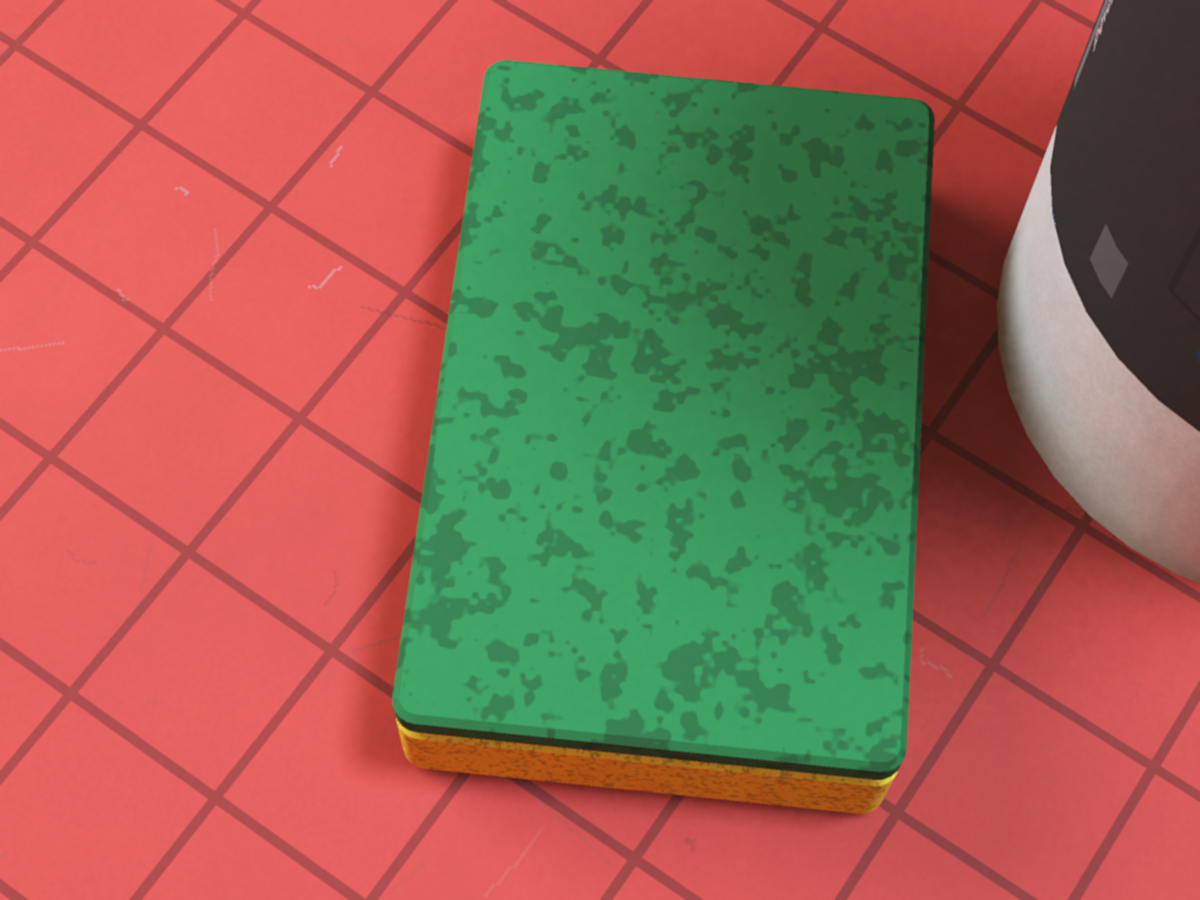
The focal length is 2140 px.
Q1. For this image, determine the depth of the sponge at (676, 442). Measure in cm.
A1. 29.5

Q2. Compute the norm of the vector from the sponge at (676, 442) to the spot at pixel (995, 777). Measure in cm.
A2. 6.6

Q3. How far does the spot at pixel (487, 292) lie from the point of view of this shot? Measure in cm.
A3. 30.4

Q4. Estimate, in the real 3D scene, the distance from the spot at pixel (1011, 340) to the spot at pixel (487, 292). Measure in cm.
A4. 8.0

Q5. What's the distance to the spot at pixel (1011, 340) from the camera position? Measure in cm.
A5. 32.1

